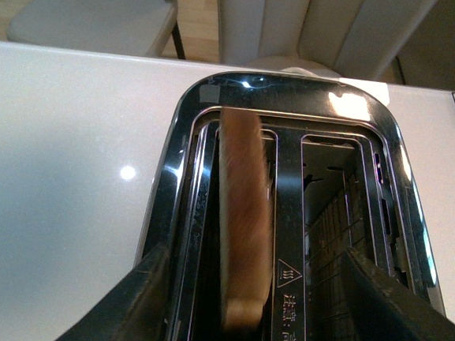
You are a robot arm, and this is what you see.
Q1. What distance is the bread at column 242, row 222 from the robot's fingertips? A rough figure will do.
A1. roughly 2 cm

